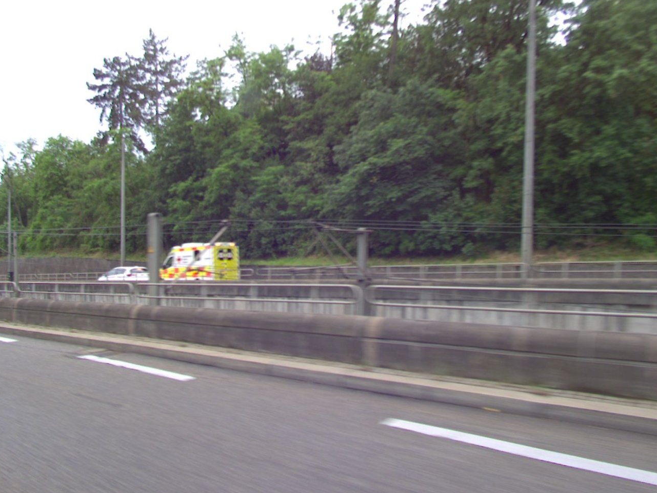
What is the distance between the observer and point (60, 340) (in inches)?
395

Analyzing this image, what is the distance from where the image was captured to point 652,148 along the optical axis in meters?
20.9

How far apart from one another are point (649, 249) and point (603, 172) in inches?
139

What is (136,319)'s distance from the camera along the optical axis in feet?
31.1

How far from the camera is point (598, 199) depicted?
22126 millimetres

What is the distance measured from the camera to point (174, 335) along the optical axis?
8865mm

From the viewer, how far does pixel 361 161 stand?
25.6 metres

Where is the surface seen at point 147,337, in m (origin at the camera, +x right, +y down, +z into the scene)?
(-3.28, 1.60, 8.97)

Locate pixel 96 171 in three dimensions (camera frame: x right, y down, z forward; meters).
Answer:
(-22.92, -7.20, 48.91)

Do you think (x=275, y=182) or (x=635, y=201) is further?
(x=275, y=182)

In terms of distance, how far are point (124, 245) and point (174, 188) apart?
770cm

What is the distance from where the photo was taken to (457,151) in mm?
28146

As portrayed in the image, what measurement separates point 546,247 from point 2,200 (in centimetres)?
7440

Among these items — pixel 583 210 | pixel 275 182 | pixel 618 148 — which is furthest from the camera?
pixel 275 182

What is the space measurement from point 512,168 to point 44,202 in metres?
53.5

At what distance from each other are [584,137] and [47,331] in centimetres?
2125

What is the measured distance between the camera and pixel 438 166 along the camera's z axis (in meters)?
27.3

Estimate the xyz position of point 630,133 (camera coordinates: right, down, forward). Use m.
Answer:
(12.26, -4.46, 22.26)

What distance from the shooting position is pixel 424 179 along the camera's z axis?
2668cm

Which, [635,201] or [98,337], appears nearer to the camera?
[98,337]

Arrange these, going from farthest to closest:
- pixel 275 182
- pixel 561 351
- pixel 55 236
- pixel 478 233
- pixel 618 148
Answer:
pixel 55 236 > pixel 275 182 > pixel 478 233 > pixel 618 148 > pixel 561 351

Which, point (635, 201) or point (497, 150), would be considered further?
point (497, 150)

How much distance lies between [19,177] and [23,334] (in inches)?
3046
